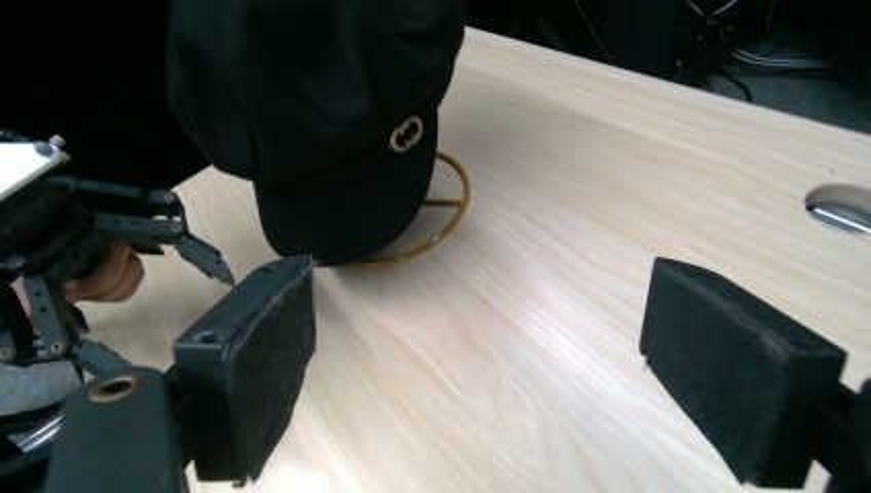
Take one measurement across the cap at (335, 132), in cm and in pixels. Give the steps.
True size ≈ 15.5 cm
Edge pixels: (187, 132), (436, 132)
Apparent size = 436 - 187 = 249 px
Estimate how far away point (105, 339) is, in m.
0.42
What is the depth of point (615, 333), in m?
0.30
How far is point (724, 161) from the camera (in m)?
0.37
